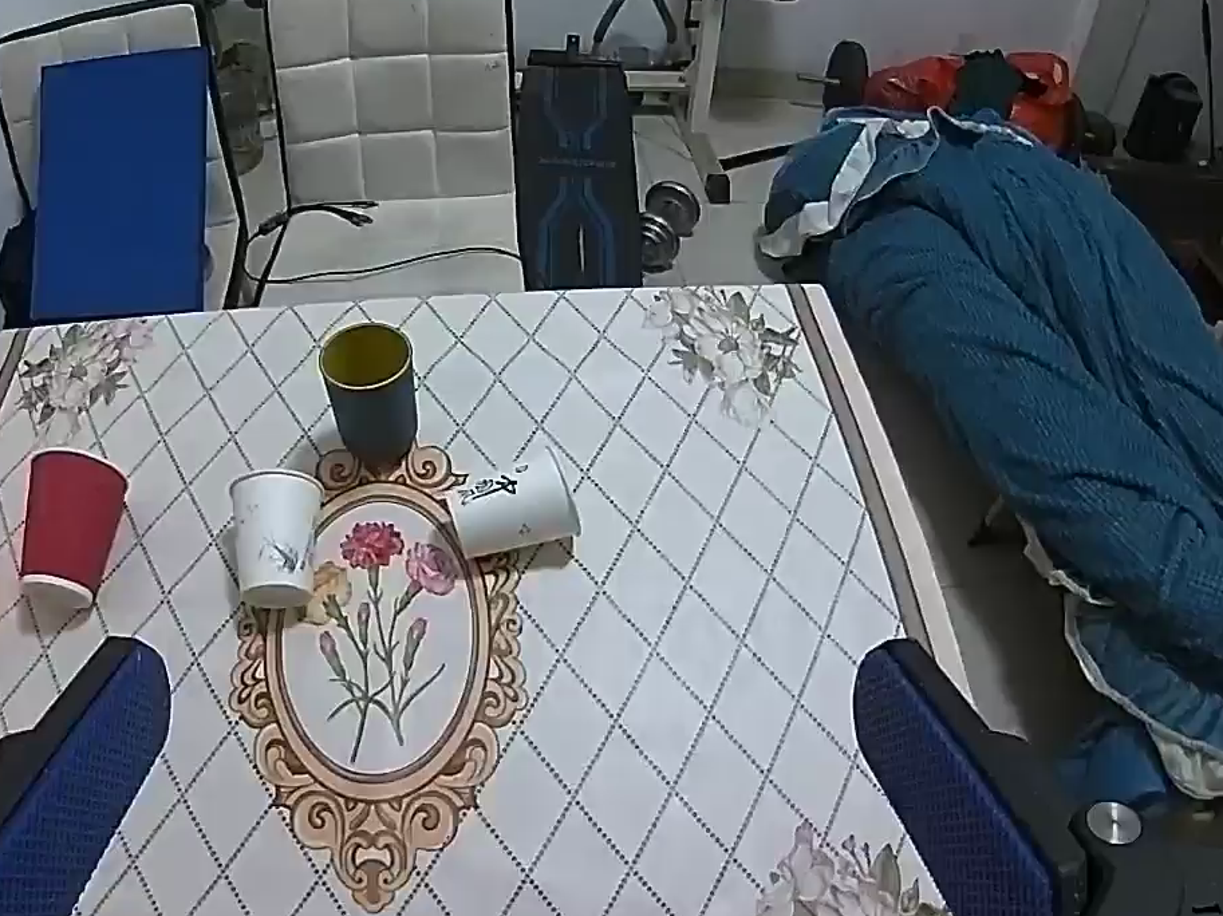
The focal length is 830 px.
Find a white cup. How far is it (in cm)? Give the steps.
Pixel: (275, 504)
Endpoints: (276, 469), (276, 608)
Size in pixels = 608 - 469 = 139 px
True size ~ 10.7 cm
Depth = focal length * true size / size in pixels = 830 * 10.7 / 139 = 63.9 cm
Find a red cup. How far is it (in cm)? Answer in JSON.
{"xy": [74, 492], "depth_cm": 60.7}
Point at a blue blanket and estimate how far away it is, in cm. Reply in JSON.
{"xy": [1026, 311], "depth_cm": 138.0}
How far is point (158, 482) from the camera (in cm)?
70.1
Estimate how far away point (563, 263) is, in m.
1.821
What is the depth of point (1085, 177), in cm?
159.5
